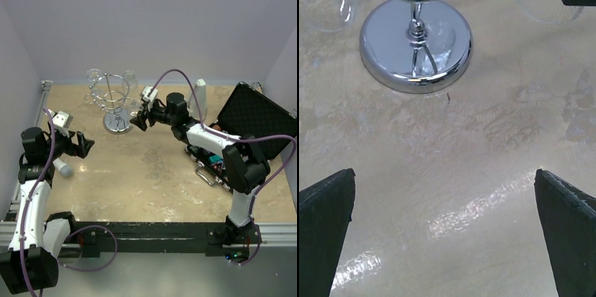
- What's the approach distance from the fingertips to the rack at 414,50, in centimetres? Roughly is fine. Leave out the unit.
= 25
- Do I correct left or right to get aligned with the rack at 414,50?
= left
